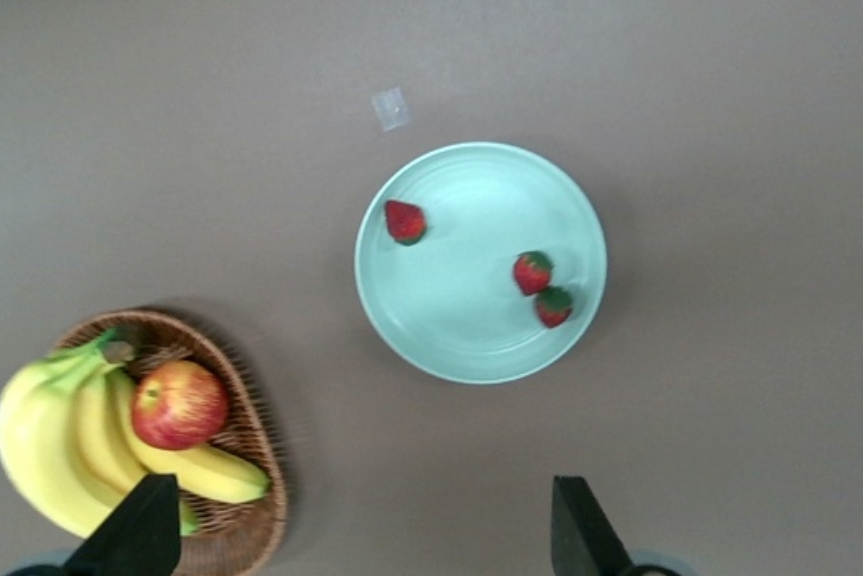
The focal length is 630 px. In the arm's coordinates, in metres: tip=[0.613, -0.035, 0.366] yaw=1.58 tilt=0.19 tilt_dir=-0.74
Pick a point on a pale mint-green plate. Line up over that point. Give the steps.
Pale mint-green plate: pixel (441, 299)
Spot straight below the gripper: (454, 224)
Error right in the image ≈ -0.012 m
Error up in the image ≈ -0.064 m
Image right, in the arm's axes = (cos(yaw), sin(yaw)) = (cos(1.58), sin(1.58)) = (-0.009, 1.000)
Image up, in the arm's axes = (-sin(yaw), cos(yaw)) = (-1.000, -0.009)
Move = error right · image right + error up · image up = -0.012 · (-0.009, 1.000) + (-0.064) · (-1.000, -0.009) = (0.064, -0.011) m
Target = tip + move = (0.613, -0.035) + (0.064, -0.011) = (0.677, -0.046) m
Distance to move = √(0.064² + (-0.011)²) = 0.065 m
Lined up before the move (within 0.02 m)? 0.065 ≥ 0.02, so no
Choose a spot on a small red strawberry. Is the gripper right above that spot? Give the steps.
Small red strawberry: pixel (553, 304)
Spot straight below the gripper: (454, 224)
Error right in the image ≈ 0.079 m
Error up in the image ≈ -0.060 m
Image right, in the arm's axes = (cos(yaw), sin(yaw)) = (cos(1.58), sin(1.58)) = (-0.009, 1.000)
Image up, in the arm's axes = (-sin(yaw), cos(yaw)) = (-1.000, -0.009)
Move = error right · image right + error up · image up = 0.079 · (-0.009, 1.000) + (-0.060) · (-1.000, -0.009) = (0.059, 0.080) m
Target = tip + move = (0.613, -0.035) + (0.059, 0.080) = (0.672, 0.045) m
Distance to move = √(0.059² + 0.080²) = 0.099 m
Lined up (within 0.02 m)? 0.099 ≥ 0.02, so no
